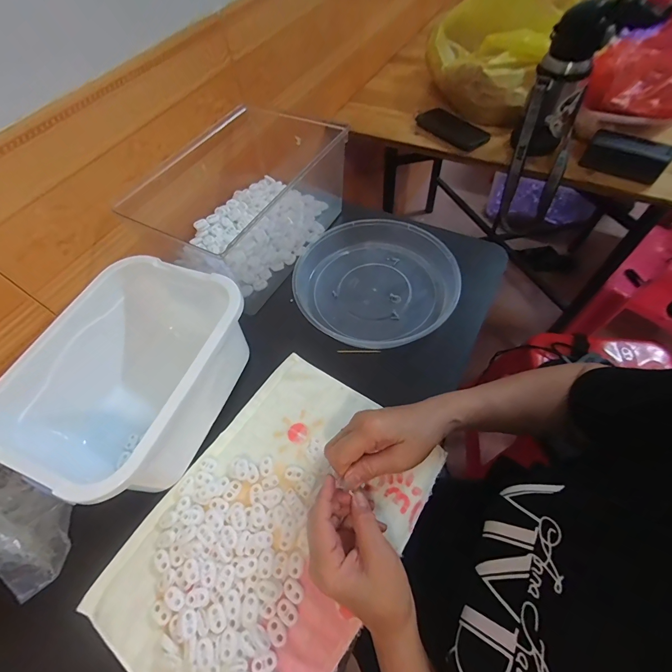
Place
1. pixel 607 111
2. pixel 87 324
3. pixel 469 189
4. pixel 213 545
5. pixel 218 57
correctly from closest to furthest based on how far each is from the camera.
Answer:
pixel 213 545, pixel 87 324, pixel 218 57, pixel 607 111, pixel 469 189

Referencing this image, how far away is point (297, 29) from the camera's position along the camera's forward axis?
80.8cm

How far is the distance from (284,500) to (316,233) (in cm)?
42.1

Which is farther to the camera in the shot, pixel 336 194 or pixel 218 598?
pixel 336 194

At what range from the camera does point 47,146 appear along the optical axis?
1.265ft

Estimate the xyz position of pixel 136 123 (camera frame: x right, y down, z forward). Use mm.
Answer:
(-264, -281, 452)

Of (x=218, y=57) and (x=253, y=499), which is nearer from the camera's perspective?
(x=253, y=499)

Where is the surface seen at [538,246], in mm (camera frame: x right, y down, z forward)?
(931, -413, 1575)

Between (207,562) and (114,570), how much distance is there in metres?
0.106

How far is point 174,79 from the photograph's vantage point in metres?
0.487

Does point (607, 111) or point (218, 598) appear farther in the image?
point (607, 111)

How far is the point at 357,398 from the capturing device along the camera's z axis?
42.9 cm

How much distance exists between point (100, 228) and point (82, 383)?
20.9cm

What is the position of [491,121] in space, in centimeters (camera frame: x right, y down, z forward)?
(34.9, -48.2, 76.9)

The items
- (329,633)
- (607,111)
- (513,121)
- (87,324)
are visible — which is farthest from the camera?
(513,121)

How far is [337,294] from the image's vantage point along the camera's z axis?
1.729 ft

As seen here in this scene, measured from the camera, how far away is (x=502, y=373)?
0.817 m

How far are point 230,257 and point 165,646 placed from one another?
47.4 centimetres

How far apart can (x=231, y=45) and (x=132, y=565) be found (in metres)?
0.720

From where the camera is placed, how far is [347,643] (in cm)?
30.8

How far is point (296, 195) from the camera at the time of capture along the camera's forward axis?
64.6 cm

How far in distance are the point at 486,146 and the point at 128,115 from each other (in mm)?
677

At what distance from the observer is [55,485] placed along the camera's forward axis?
28.9cm
